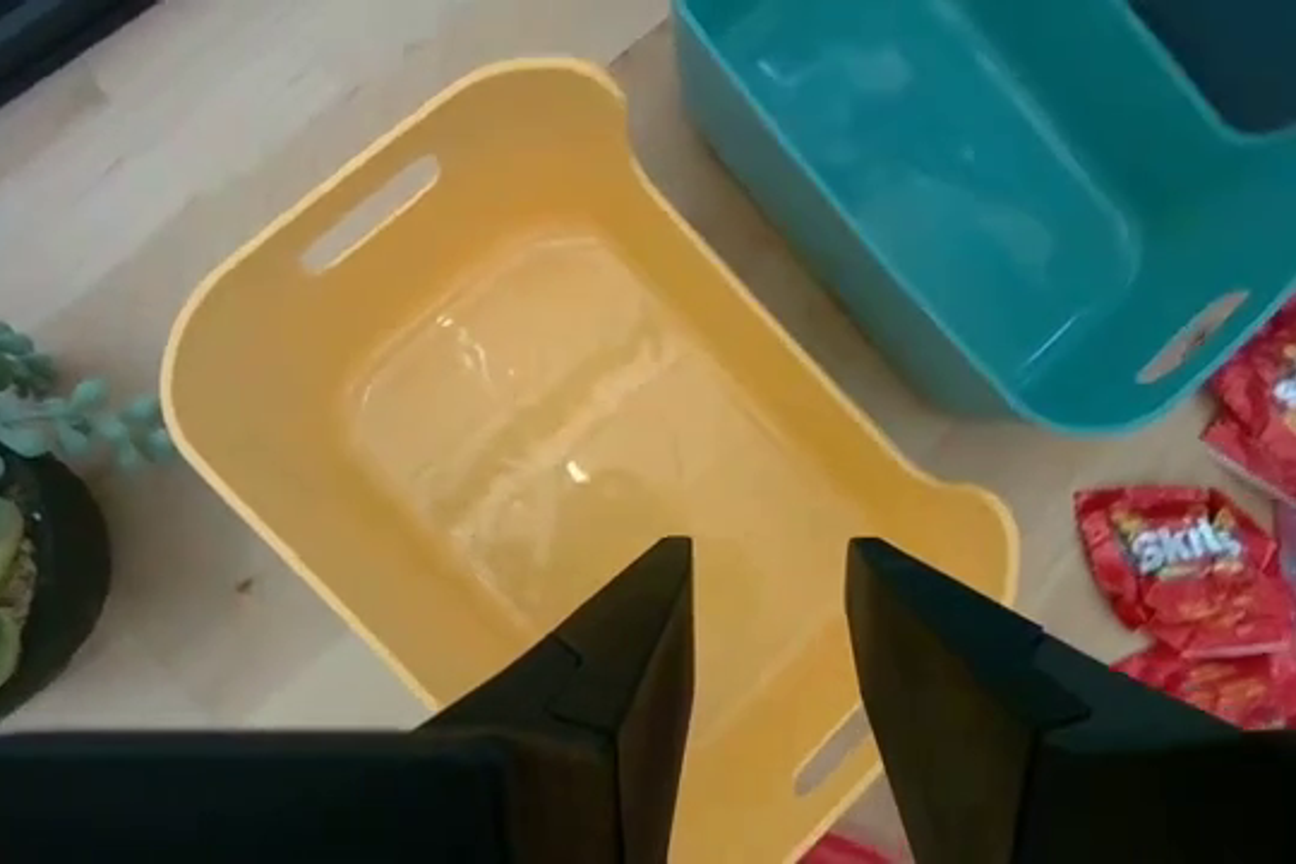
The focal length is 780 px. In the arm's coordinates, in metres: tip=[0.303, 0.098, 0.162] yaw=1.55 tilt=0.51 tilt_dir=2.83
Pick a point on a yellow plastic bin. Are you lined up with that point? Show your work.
Yellow plastic bin: pixel (262, 325)
Going straight down, the gripper lands at: (669, 558)
Gap right in the picture ≈ -0.114 m
Gap up in the picture ≈ 0.063 m
Picture right, in the arm's axes = (cos(yaw), sin(yaw)) = (cos(1.55), sin(1.55)) = (0.021, 1.000)
Picture up, in the arm's axes = (-sin(yaw), cos(yaw)) = (-1.000, 0.021)
Move = gap right × picture right + gap up × picture up = -0.114 × (0.021, 1.000) + 0.063 × (-1.000, 0.021) = (-0.065, -0.113) m
Goal = tip + move = (0.303, 0.098) + (-0.065, -0.113) = (0.238, -0.015) m
Distance to move = √((-0.065)² + (-0.113)²) = 0.130 m
Lined up (within 0.02 m)? 0.130 ≥ 0.02, so no
